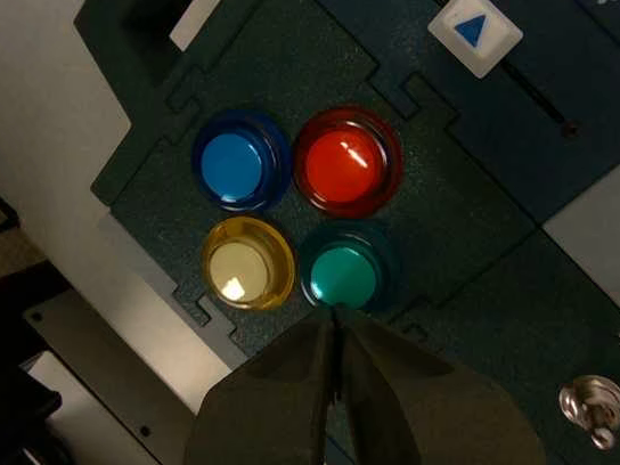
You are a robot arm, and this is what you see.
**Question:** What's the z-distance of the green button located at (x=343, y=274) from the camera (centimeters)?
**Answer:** It's 15 cm away.

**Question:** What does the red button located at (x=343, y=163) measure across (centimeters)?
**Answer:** I'd say 2 cm.

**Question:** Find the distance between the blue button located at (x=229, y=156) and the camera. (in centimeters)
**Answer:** Approximately 15 cm.

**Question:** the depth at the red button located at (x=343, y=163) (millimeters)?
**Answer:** 139 mm.

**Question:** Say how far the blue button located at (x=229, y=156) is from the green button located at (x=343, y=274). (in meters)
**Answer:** I get 0.05 m.

